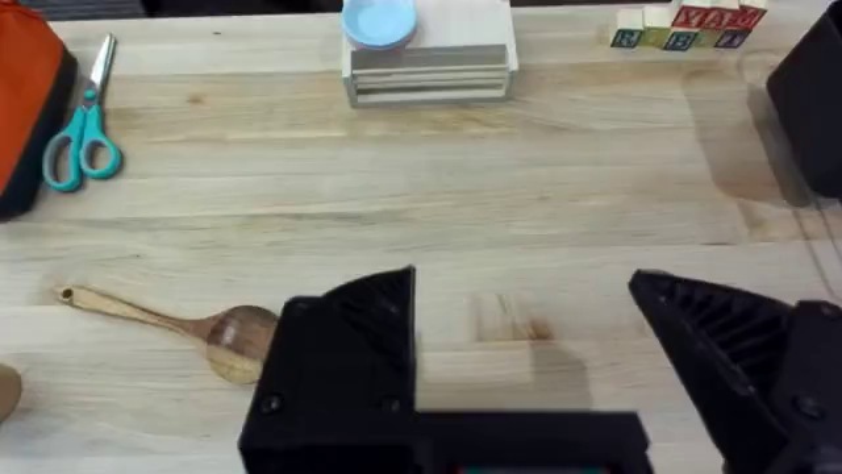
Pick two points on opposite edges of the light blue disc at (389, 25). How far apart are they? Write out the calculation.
True size ≈ 7.8 cm
Edges: (342, 25), (416, 25)
Apparent size = 416 - 342 = 74 px
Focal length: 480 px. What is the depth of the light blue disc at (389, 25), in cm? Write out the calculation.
Distance = focal length * true size / apparent size = 480 * 7.8 / 74 = 50.6 cm
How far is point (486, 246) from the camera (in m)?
0.485
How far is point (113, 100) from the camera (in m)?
0.556
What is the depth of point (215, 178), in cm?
51.8
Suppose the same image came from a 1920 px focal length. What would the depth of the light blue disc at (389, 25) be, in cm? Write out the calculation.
Distance = focal length * true size / apparent size = 1920 * 7.8 / 74 = 202.4 cm
